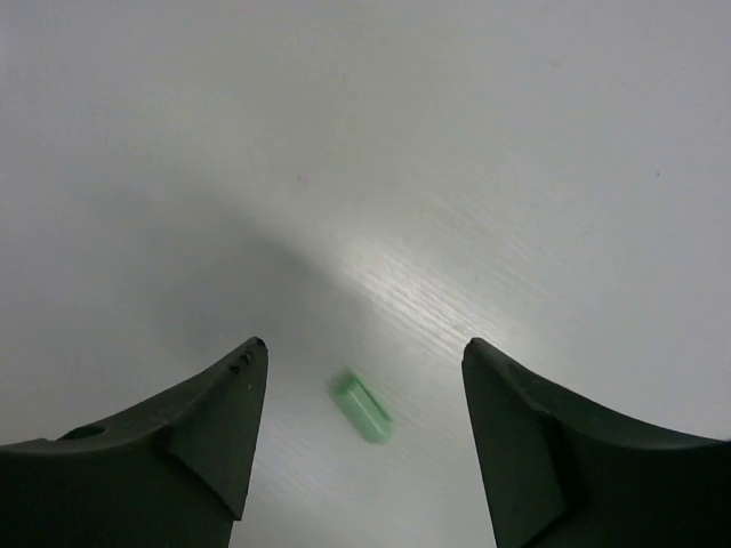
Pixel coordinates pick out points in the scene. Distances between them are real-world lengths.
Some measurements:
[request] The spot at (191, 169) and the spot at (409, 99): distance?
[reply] roughly 13.3 cm
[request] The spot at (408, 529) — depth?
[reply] roughly 28.5 cm
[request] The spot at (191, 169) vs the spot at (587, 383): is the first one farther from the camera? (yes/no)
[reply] no
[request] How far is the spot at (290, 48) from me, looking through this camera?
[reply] roughly 25.7 cm
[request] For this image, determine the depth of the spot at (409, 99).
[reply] roughly 26.8 cm
